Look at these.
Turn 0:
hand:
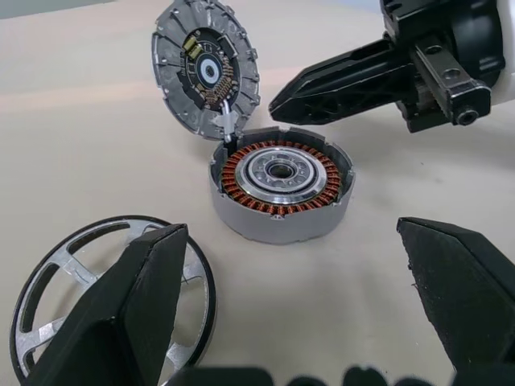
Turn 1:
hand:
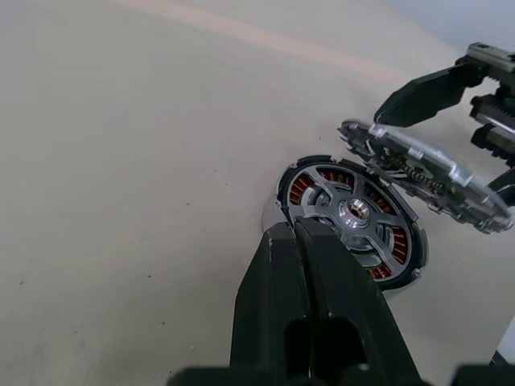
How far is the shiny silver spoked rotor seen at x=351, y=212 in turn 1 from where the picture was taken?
6.3 in
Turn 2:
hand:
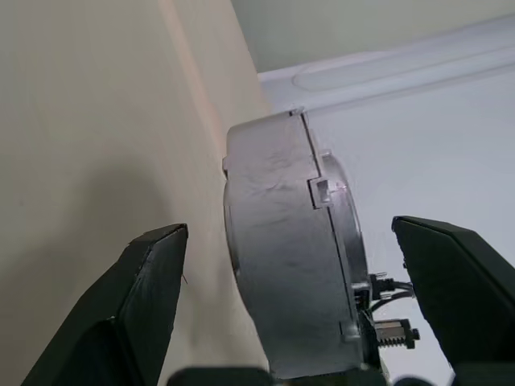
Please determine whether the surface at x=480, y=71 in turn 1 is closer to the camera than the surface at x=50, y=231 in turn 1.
no
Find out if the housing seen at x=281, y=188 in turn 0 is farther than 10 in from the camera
no
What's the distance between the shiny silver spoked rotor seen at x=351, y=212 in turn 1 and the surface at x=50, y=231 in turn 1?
5.4 in
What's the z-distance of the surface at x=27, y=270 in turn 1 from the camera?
4.6 in
